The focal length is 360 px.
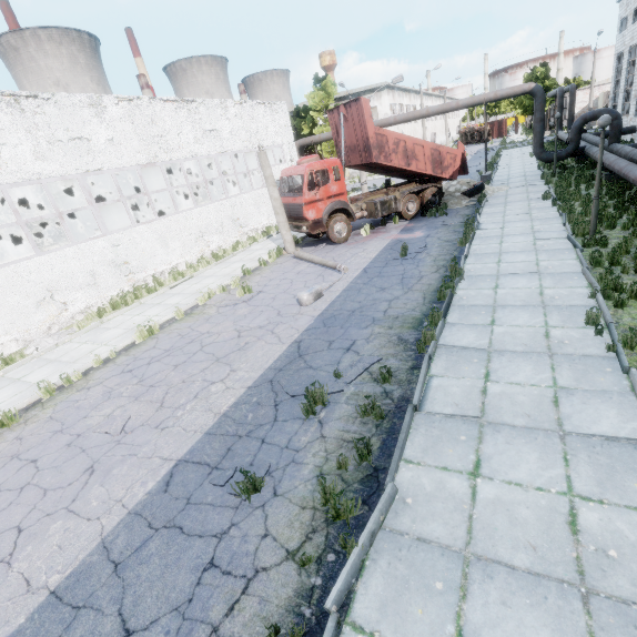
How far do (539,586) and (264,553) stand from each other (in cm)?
286

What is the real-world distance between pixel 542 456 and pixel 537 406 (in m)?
0.97

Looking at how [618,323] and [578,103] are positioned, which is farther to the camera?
[578,103]

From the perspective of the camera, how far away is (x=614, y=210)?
1278 cm

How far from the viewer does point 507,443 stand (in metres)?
4.82

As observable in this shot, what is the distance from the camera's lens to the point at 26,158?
41.4ft

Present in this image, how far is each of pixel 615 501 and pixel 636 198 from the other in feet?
45.2

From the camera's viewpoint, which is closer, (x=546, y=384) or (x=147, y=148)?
(x=546, y=384)

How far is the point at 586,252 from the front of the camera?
32.7ft

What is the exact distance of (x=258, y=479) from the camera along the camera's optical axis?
193 inches

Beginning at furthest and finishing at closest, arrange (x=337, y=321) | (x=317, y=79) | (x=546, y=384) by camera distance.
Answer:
(x=317, y=79) → (x=337, y=321) → (x=546, y=384)

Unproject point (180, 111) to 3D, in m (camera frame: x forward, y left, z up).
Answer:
(18.13, 7.03, 10.58)

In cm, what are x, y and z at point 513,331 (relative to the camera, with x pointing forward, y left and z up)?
(720, -401, -26)

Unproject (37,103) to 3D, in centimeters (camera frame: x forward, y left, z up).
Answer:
(1286, 1006, 770)

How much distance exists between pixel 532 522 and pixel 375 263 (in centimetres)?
1015

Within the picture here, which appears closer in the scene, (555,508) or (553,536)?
(553,536)

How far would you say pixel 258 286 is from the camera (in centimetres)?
1334

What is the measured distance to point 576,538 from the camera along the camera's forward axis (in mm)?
3610

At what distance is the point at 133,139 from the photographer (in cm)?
1603

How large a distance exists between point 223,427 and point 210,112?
64.1 feet

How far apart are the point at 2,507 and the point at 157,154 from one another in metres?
15.8

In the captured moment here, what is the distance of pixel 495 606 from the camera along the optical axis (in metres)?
3.28

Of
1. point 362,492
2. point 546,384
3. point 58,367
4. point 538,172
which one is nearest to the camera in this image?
point 362,492
